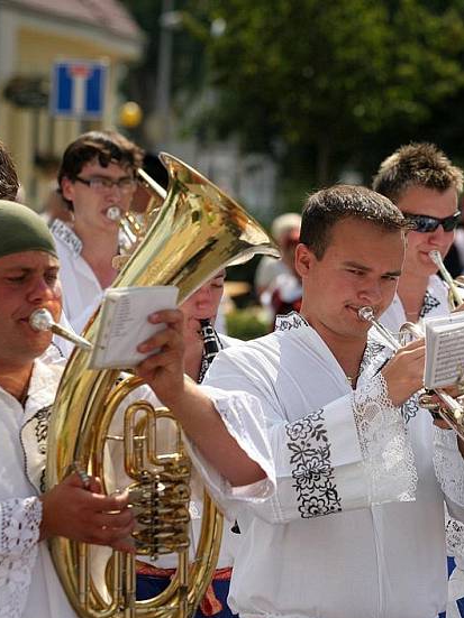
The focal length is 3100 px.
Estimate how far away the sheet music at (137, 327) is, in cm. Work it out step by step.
Edge pixels: (100, 307), (177, 307)
Physical span ≈ 16.7 cm
Apparent span = 177 - 100 = 77 px
Distance from the camera = focal length * physical span / apparent span = 3100 * 16.7 / 77 = 672.3 cm
